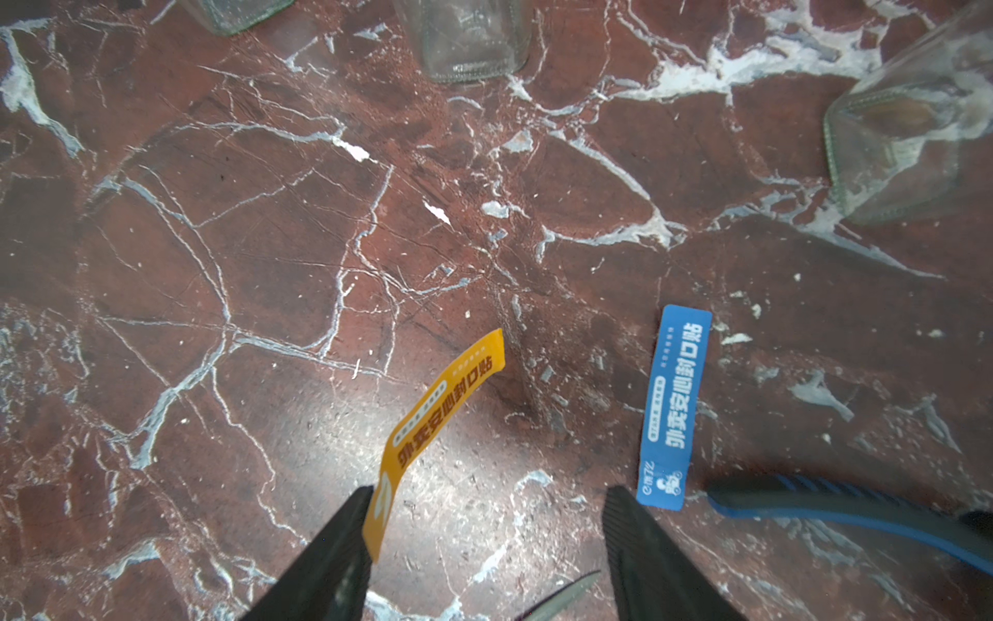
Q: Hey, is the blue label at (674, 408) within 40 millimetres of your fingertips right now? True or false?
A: false
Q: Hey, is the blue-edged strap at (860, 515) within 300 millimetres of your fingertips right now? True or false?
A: true
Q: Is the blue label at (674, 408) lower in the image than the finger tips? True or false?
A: false
